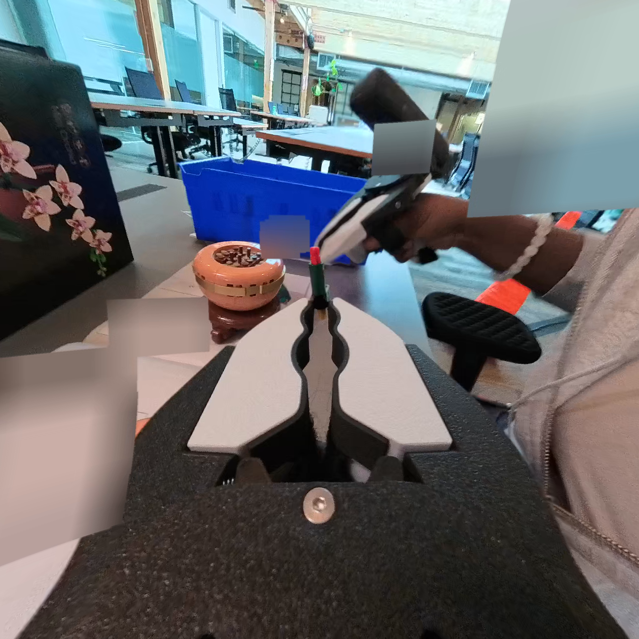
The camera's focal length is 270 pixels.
Query: Seen from the camera, which is farther off, the spot at pixel (89, 279) or the spot at pixel (133, 158)?
Result: That would be the spot at pixel (133, 158).
Query: How much farther from the camera is the spot at pixel (419, 245) than the spot at pixel (275, 419)?
Result: The spot at pixel (419, 245) sits 9.1 inches further back.
Query: Quick one: depth of the spot at pixel (317, 386)?
Result: Depth: 9.1 inches.
Query: Depth estimate for the spot at pixel (292, 368), please.
Result: Looks like 3.4 inches.
Query: So how far away from us is the spot at pixel (185, 464) in this picture?
Result: The camera is 2.4 inches from the spot at pixel (185, 464).
Query: how far between the spot at pixel (275, 419) and the spot at pixel (185, 464)
Result: The distance is about 0.9 inches.
